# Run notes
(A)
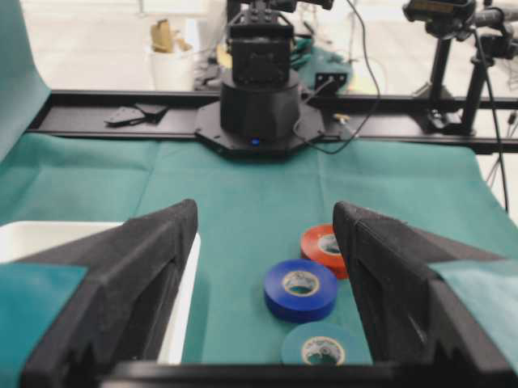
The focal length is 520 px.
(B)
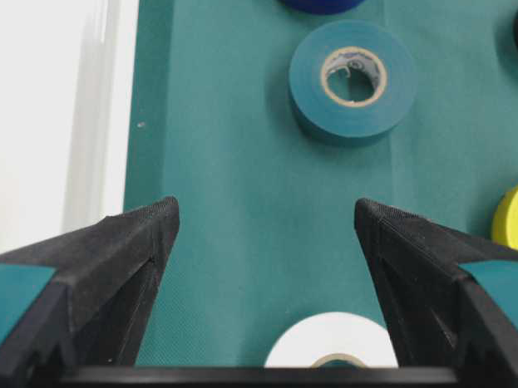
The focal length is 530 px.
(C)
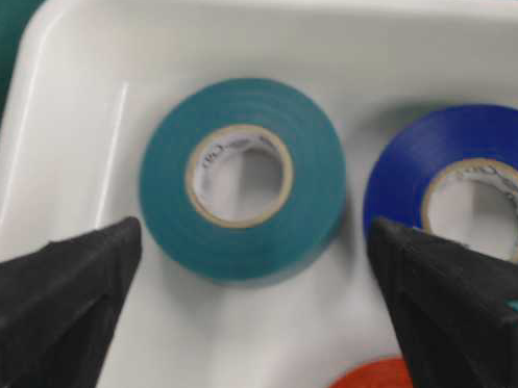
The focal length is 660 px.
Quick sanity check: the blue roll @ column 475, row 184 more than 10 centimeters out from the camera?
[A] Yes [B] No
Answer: A
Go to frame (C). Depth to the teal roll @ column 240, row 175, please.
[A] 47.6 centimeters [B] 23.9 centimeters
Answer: B
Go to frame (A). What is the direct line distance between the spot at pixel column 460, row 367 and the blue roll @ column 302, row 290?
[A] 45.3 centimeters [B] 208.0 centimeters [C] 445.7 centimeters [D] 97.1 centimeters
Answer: A
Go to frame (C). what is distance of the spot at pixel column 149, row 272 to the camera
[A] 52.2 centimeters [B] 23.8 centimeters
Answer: B
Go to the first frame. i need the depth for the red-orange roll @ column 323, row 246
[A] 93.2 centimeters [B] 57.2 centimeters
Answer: B
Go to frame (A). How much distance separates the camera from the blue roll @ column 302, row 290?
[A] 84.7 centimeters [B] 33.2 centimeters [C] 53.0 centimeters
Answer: C
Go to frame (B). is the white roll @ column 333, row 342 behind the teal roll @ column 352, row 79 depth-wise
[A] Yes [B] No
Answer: B
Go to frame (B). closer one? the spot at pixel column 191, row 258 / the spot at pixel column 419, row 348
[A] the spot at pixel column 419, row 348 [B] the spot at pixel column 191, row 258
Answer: A
